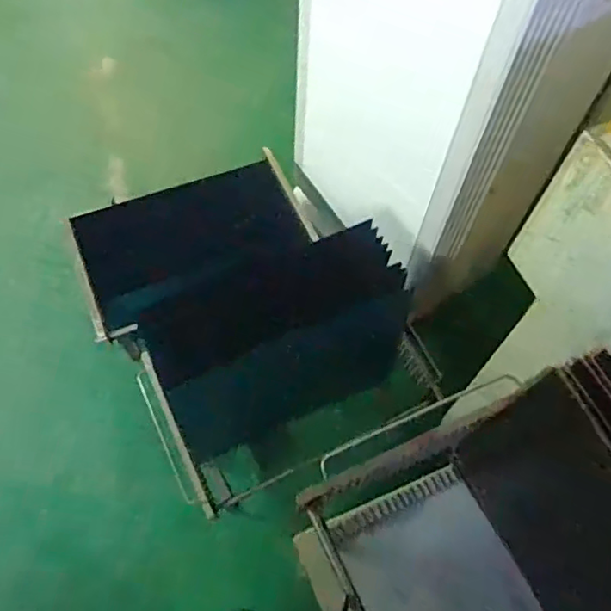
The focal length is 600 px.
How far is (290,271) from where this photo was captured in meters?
1.591

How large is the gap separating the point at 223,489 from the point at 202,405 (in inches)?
9.05

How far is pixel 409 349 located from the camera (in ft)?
4.798

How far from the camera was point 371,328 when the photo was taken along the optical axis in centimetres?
146.8

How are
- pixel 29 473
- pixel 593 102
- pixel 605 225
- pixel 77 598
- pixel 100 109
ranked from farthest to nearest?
pixel 100 109 → pixel 29 473 → pixel 77 598 → pixel 593 102 → pixel 605 225

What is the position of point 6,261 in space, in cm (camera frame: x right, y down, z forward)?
(-93.2, -13.8, 187.3)

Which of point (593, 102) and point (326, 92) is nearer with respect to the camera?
point (593, 102)

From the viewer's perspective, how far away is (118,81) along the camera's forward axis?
2.340 meters

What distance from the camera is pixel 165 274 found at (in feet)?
5.519

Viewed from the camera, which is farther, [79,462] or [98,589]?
[79,462]

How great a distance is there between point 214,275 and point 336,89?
58.7 cm

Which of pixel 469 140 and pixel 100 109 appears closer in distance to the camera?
pixel 469 140

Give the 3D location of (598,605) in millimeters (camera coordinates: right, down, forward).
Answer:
(412, 422, 845)

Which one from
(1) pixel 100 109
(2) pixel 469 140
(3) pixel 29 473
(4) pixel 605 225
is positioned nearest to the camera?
(4) pixel 605 225

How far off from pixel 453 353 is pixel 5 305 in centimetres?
133.5

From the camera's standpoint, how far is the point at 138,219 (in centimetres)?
167.0

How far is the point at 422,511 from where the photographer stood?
1.004 m

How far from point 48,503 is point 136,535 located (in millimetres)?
260

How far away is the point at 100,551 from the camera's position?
1510 millimetres

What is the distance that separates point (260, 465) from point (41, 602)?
60.7cm

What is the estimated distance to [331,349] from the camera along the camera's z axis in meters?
1.525

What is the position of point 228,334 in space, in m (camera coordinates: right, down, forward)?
(-0.211, 0.079, 1.647)

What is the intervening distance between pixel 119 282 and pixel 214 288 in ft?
0.881
